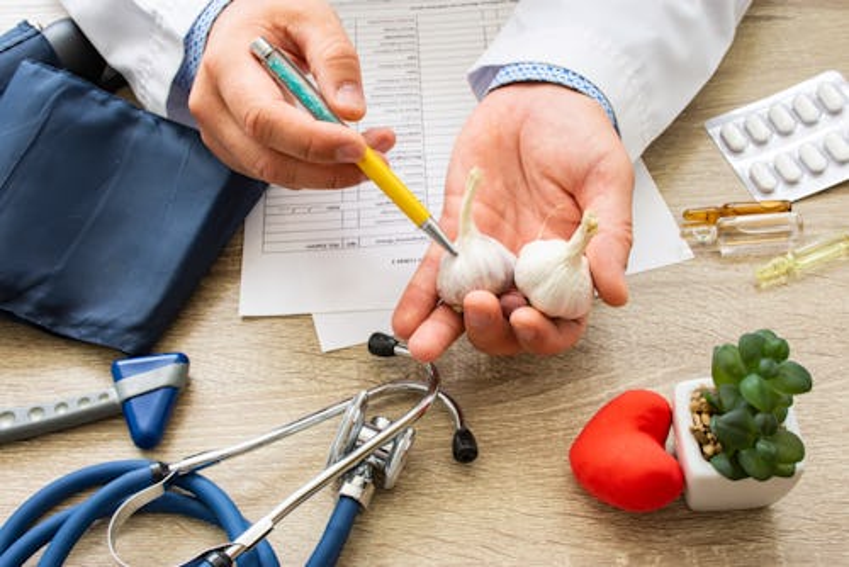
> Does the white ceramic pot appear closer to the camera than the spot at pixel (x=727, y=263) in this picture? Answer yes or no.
Yes.
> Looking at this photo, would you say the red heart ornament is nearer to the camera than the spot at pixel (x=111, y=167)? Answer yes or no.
Yes.
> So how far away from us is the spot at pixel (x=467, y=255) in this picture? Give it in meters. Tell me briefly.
About 0.581 m.
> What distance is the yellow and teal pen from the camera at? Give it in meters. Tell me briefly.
Around 0.582 m.
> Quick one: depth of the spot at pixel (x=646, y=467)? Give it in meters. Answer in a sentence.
I'd say 0.550 m.
